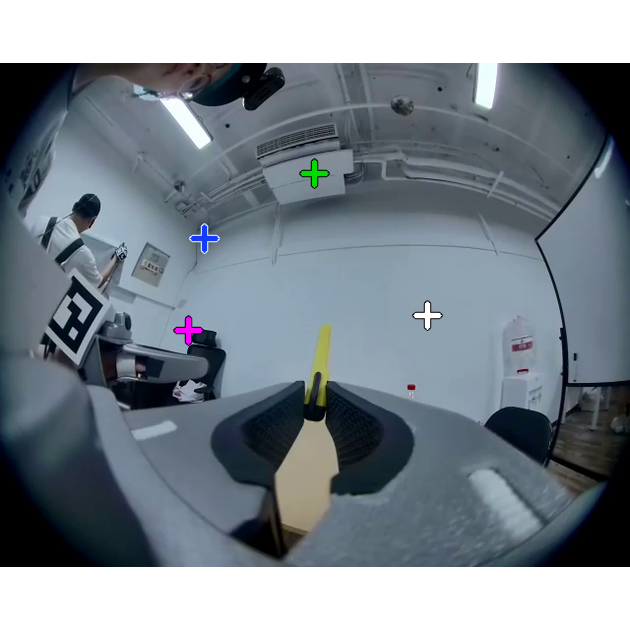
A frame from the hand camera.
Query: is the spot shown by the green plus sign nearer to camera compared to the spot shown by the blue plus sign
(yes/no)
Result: Yes
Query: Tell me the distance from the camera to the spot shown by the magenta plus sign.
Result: 1656 millimetres
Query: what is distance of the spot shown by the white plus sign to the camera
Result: 1014 millimetres
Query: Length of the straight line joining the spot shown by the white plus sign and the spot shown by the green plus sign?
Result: 1685 millimetres
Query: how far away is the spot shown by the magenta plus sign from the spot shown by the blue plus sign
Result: 1649 millimetres
